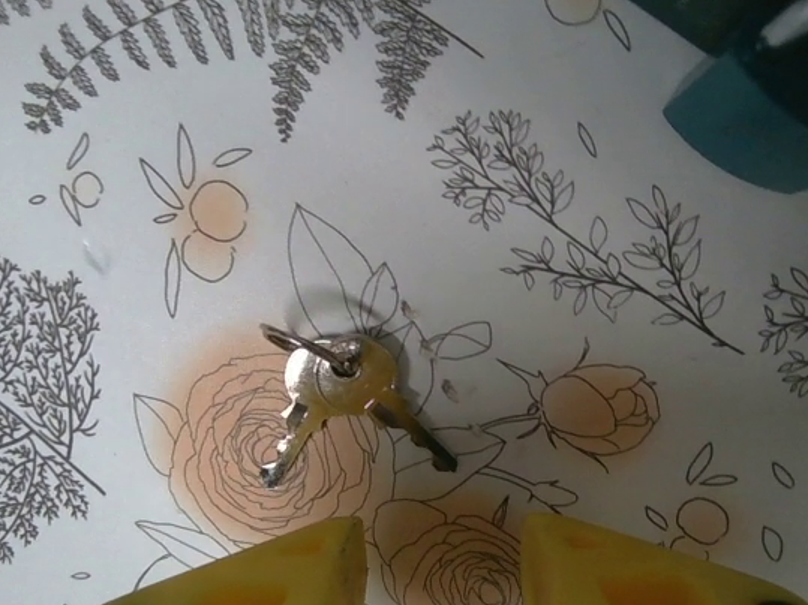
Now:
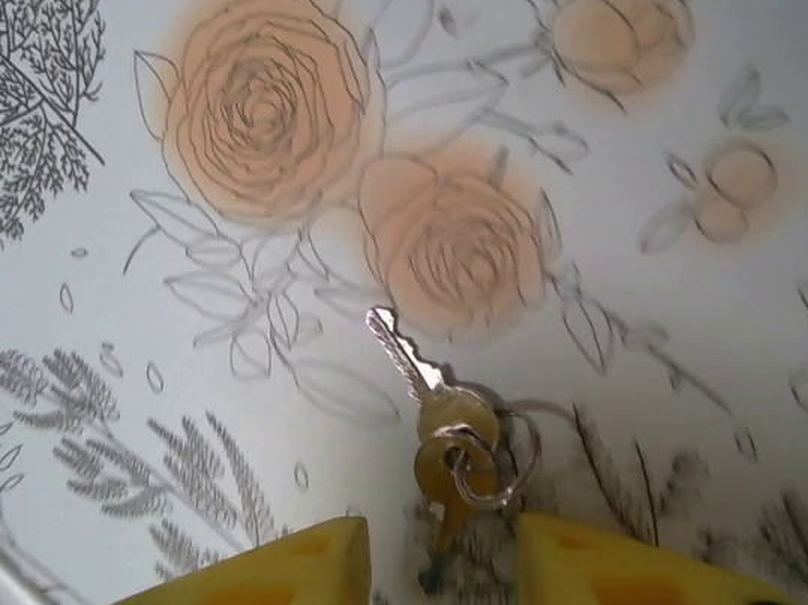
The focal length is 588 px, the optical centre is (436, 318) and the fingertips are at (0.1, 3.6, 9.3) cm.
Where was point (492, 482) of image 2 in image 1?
out of view
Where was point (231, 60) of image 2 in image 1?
[238, 408]
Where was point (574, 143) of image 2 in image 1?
[565, 492]
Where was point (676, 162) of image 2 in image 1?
[650, 510]
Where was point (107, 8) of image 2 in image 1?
[100, 351]
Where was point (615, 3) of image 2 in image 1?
[593, 383]
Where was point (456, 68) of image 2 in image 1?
[458, 428]
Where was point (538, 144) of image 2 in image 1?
[534, 493]
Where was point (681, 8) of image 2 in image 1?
[648, 390]
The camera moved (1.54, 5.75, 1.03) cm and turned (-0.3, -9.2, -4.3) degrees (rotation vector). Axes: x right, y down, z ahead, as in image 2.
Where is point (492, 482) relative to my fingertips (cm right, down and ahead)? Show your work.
Match in image 1: out of view, so can't triangulate
Depth ~ 9.3 cm
Right of the camera = (x - centre x) * depth / focal length = (492 - 436) * 9.3 / 588 = 0.9 cm
Down from the camera = (y - centre y) * depth / focal length = (482 - 318) * 9.3 / 588 = 2.6 cm
Offset = (right, down, depth) - fingertips = (0.9, 2.6, 9.3) - (0.1, 3.6, 9.3) = (0.8, -1.0, 0.0) cm
Would the fingertips close on that exact spot? yes
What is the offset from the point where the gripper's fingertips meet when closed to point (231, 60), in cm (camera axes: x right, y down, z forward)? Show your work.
Match in image 1: (238, 408)
Lens distortion: small
Corrected for the turn = (238, 408) rotated by (0.3, 9.2, 4.3) degrees = (333, 390)
Parallax in y = 390 - 60 = 330 px
Pixels from centre = 390 - 318 = 72 px
Depth = (focal length * move down - pixels from centre * move ahead) / parallax = (588 * 5.75 - 72 * 1.03) / 330 = (3381 - 74.16) / 330 = 3306.84 / 330 = 10.0 cm
Right of the camera = (x - centre x) * depth / focal length = (231 - 436) * 10.0 / 588 = -3.5 cm
Down from the camera = (y - centre y) * depth / focal length = (60 - 318) * 10.0 / 588 = -4.4 cm
Offset = (right, down, depth) - fingertips = (-3.5, -4.4, 10.0) - (0.1, 3.6, 9.3) = (-3.6, -8.0, 0.7) cm
Would the fingertips close on that exact spot? no
